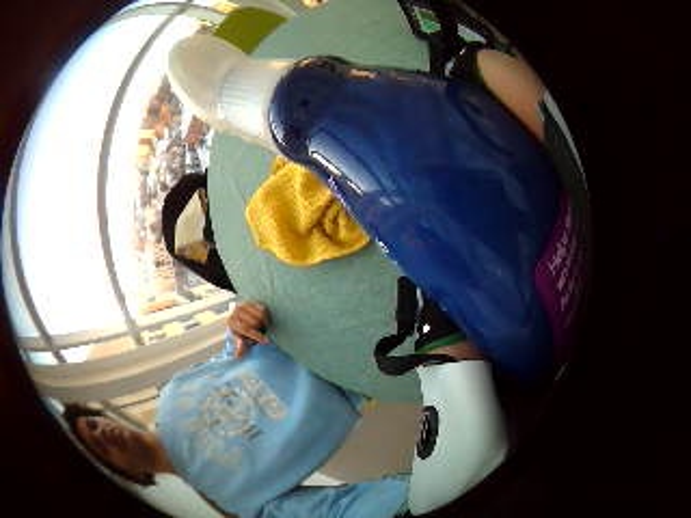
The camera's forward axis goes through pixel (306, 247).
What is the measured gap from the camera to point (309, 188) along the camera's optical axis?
20.5 centimetres

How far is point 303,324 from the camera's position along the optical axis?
30.6 cm

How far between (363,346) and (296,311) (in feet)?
0.45

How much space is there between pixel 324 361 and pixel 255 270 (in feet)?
0.80

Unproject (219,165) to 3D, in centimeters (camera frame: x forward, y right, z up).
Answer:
(41.0, -24.8, 23.5)

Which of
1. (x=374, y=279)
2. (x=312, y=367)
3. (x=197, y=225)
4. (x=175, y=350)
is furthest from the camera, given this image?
(x=175, y=350)

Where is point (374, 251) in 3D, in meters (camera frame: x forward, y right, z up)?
(0.204, 0.086, -0.005)

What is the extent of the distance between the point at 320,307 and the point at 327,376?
6.98 inches

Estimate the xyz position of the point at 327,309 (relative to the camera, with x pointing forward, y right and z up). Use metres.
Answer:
(0.263, 0.034, -0.102)

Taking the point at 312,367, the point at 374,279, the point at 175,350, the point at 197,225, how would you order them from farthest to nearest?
the point at 175,350 → the point at 197,225 → the point at 312,367 → the point at 374,279

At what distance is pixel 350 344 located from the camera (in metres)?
0.25

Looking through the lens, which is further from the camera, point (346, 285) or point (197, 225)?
point (197, 225)

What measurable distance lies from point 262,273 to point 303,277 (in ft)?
0.38

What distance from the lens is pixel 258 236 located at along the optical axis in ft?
1.08

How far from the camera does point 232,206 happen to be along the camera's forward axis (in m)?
0.39

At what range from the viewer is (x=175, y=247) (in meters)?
0.59

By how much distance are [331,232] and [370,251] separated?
0.06 metres

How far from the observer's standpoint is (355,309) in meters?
0.23

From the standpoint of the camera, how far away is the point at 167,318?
121.8 cm

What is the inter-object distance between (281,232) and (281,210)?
0.03 meters

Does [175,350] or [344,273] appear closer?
[344,273]

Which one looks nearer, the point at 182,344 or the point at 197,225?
the point at 197,225

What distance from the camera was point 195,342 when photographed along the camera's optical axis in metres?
1.18
